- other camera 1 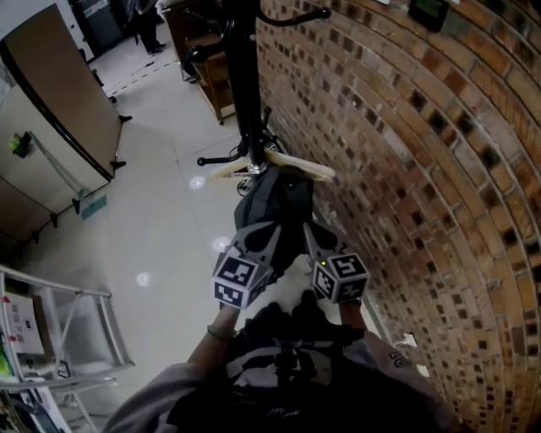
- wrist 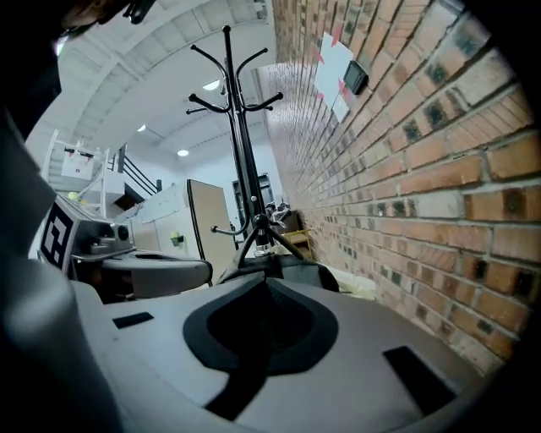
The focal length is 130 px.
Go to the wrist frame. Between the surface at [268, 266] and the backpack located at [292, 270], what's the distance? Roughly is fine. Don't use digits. four centimetres
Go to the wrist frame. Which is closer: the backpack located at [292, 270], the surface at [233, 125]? the backpack located at [292, 270]
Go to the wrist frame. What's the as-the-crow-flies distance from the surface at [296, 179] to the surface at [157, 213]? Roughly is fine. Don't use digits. two hundred nineteen centimetres
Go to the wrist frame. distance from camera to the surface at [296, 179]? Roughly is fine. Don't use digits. one hundred eighty-three centimetres
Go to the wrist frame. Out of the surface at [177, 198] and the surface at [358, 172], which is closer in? the surface at [358, 172]
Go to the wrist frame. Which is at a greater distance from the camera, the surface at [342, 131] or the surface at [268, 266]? the surface at [342, 131]
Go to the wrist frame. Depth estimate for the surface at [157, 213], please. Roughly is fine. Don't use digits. one hundred sixty centimetres
